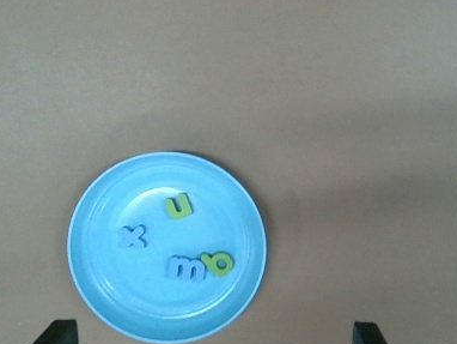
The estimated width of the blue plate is 20.0 cm.
